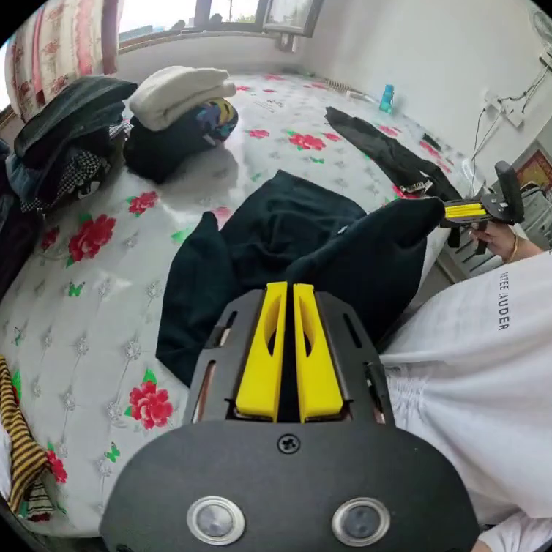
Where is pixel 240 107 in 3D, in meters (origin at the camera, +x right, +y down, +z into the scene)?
(-0.190, -0.822, 0.816)

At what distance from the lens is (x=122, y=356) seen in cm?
30.2

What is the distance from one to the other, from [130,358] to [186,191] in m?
0.417

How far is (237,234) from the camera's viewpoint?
0.434 metres

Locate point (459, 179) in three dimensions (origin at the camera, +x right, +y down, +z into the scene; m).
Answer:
(1.208, -0.668, 0.946)

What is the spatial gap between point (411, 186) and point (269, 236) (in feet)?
2.030

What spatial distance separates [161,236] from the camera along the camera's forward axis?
425mm

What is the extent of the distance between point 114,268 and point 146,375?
241 mm

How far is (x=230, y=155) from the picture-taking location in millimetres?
595

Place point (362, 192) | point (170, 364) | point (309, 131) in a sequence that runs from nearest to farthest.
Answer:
point (170, 364) → point (362, 192) → point (309, 131)

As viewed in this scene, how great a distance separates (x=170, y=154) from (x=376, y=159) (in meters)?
0.761

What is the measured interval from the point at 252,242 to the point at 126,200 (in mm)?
393

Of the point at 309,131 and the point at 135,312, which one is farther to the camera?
the point at 309,131

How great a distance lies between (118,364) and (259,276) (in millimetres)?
317

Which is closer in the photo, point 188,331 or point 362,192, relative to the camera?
point 188,331

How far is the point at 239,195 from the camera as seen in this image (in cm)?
51.0

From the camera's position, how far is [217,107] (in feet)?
1.497

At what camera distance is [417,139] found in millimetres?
1097

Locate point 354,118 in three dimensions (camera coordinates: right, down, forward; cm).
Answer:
(37.2, -79.0, 80.5)

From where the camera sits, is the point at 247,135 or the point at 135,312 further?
the point at 247,135

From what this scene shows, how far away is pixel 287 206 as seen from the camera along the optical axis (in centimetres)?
49.2

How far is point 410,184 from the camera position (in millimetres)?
637

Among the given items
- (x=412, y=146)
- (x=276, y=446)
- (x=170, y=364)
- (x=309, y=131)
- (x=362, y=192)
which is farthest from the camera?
(x=412, y=146)
